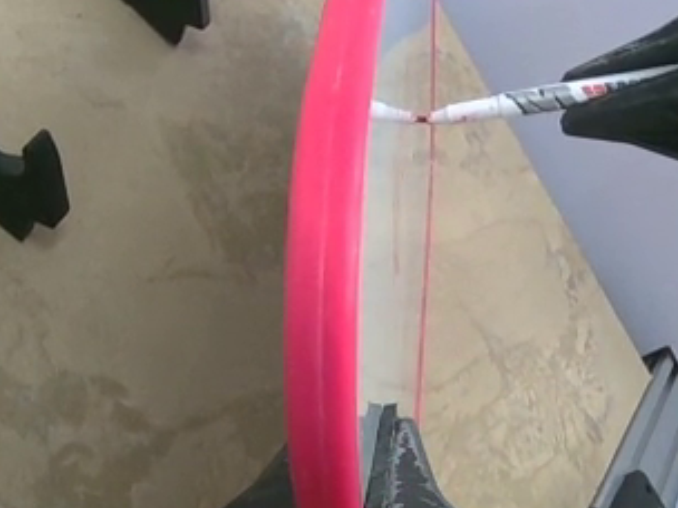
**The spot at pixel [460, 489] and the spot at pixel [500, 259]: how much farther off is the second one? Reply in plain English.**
About 157 mm further away.

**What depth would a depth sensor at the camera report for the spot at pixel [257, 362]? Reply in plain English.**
Roughly 369 mm from the viewpoint.

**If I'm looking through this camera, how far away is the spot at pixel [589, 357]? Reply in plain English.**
Somewhere near 630 mm.

